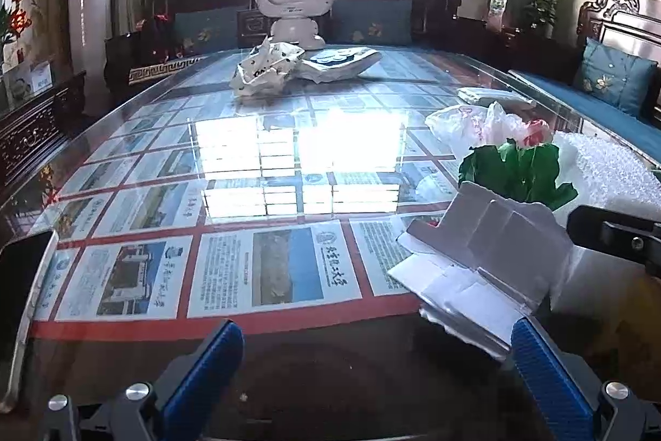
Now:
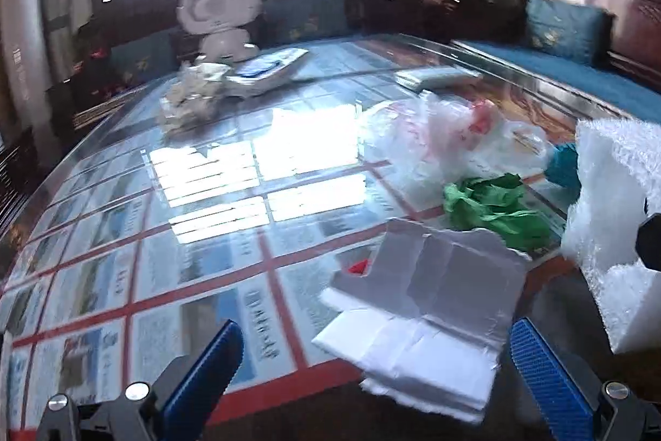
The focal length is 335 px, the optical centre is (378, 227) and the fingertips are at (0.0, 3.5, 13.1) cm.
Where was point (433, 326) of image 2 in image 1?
[484, 277]
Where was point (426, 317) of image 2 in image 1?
[480, 269]
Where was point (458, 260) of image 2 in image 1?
[514, 226]
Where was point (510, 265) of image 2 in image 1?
[556, 239]
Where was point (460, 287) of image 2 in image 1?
[512, 249]
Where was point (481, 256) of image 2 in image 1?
[533, 226]
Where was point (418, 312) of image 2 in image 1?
[474, 263]
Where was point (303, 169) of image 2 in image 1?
[371, 150]
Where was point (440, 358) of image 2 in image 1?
[485, 304]
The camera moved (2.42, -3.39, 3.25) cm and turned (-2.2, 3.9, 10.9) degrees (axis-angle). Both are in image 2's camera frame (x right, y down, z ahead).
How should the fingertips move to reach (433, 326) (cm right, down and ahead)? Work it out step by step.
Same point in image 1: (484, 277)
Lens distortion: small
Without the rotation = (484, 277) rotated by (2.2, -3.9, -10.9) degrees = (465, 245)
Parallax in y = 245 - 326 = -81 px
Pixels from centre = 245 - 227 = 18 px
Depth = (focal length * move down - pixels from centre * move ahead) / parallax = (335 * (-3.39) - 18 * 3.25) / (-81) = (-1135.65 - 58.5) / (-81) = -1194.15 / (-81) = 14.7 cm
Right of the camera = (x - centre x) * depth / focal length = (433 - 378) * 14.7 / 335 = 2.4 cm
Down from the camera = (y - centre y) * depth / focal length = (326 - 227) * 14.7 / 335 = 4.3 cm
From the fingertips = (right, down, depth) - fingertips = (2.4, 4.3, 14.7) - (0.0, 3.5, 13.1) = (2.4, 0.8, 1.6) cm
Would the fingertips close on that exact spot? maybe
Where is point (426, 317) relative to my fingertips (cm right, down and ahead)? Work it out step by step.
Same point in image 1: (480, 269)
Lens distortion: small
Without the rotation = (480, 269) rotated by (2.2, -3.9, -10.9) degrees = (460, 238)
Parallax in y = 238 - 317 = -79 px
Pixels from centre = 238 - 227 = 11 px
Depth = (focal length * move down - pixels from centre * move ahead) / parallax = (335 * (-3.39) - 11 * 3.25) / (-79) = (-1135.65 - 35.75) / (-79) = -1171.4 / (-79) = 14.8 cm
Right of the camera ≈ 2.2 cm
Down from the camera ≈ 4.2 cm
From the fingertips = (right, down, depth) - fingertips = (2.2, 4.2, 14.8) - (0.0, 3.5, 13.1) = (2.2, 0.7, 1.7) cm
Would the fingertips close on that exact spot? no
